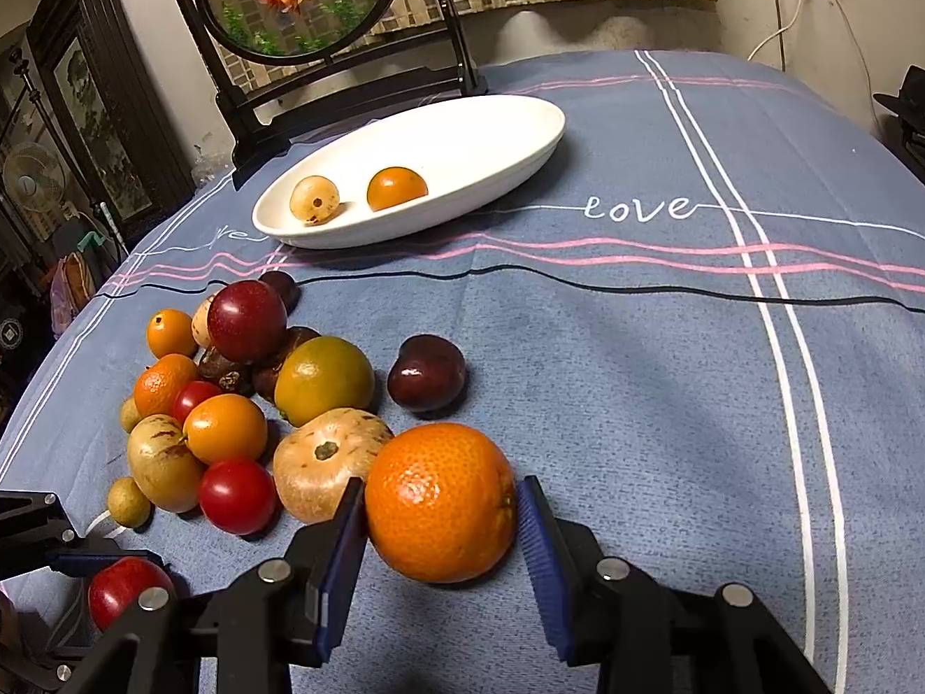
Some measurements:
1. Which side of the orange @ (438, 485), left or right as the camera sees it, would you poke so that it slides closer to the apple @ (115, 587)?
Right.
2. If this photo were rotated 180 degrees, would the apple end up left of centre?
No.
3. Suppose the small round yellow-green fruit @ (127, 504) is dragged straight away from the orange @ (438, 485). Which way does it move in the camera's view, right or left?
Left.
